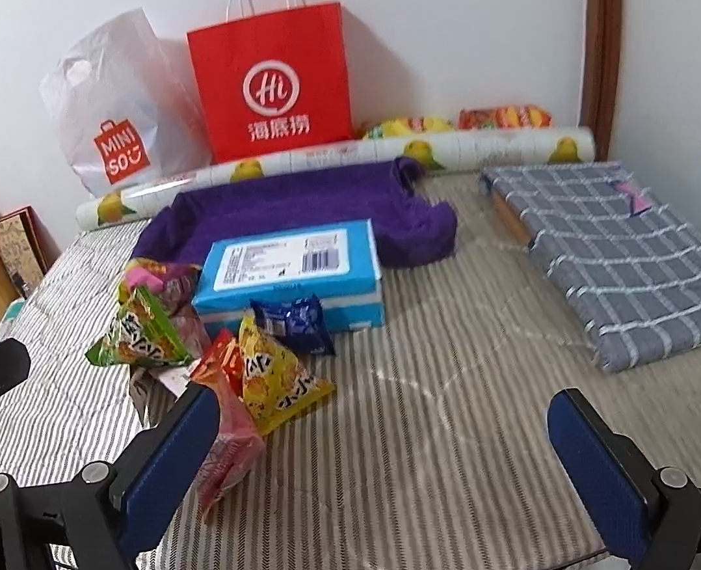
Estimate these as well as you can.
Query: Estimate the camera's range to the folded grey checked cloth near (629, 250). In m, please. Tell me briefly.
Result: Looking through the camera, the folded grey checked cloth near (629, 250) is about 0.34 m away.
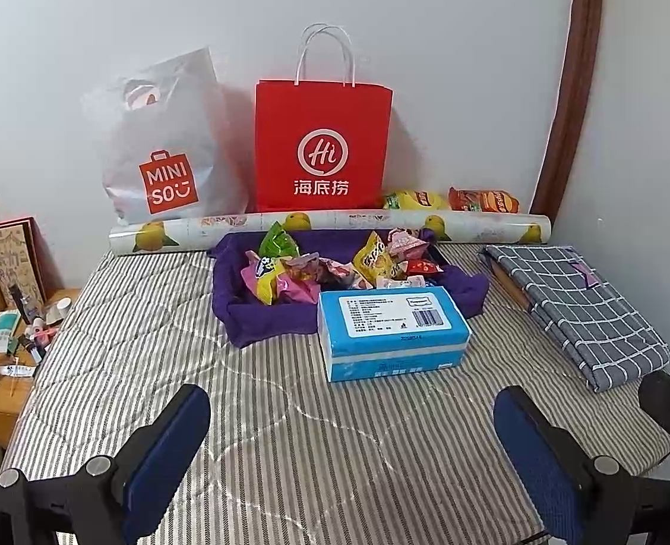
Query: Estimate the camera's range to the lemon-printed paper roll near (329, 225). In m, please. Tell me briefly.
Result: Looking through the camera, the lemon-printed paper roll near (329, 225) is about 0.61 m away.
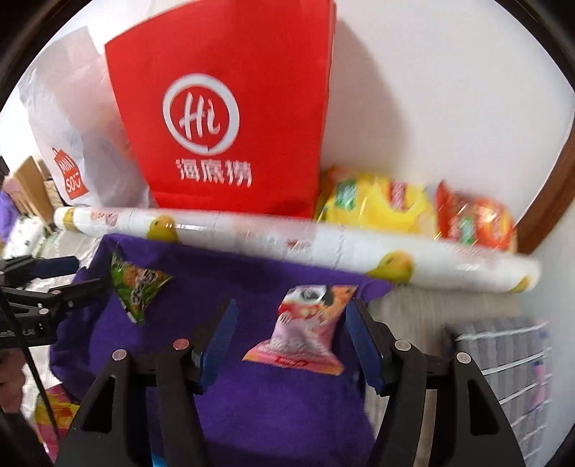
Query: Estimate the camera's range to the pink cartoon-printed packet near (305, 332). In m, please. Tell me briefly.
Result: Looking through the camera, the pink cartoon-printed packet near (305, 332) is about 0.15 m away.
